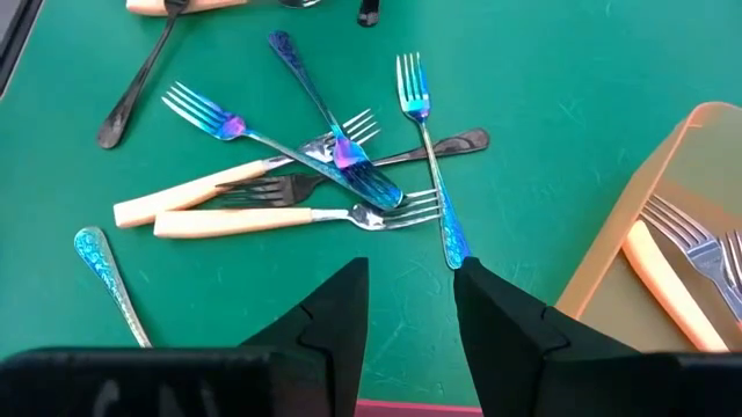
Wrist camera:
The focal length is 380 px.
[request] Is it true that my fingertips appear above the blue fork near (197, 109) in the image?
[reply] No.
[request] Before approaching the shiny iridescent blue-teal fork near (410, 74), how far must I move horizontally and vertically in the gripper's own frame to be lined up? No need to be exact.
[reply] It's 2 cm right and 5 cm up in the gripper's frame.
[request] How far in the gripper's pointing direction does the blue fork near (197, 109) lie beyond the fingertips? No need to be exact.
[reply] 22 cm or so.
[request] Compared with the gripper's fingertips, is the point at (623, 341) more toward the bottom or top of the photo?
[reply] The point at (623, 341) is nearer the bottom of the photo than the gripper's fingertips.
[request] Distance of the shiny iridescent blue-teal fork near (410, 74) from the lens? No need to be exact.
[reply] That's 32 cm.
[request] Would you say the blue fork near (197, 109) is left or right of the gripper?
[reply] Pretty sure it's left.
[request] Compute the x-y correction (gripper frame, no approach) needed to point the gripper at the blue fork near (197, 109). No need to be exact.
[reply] The in-plane displacement from the gripper axis to the blue fork near (197, 109) amounts to 16 cm left and 3 cm up.
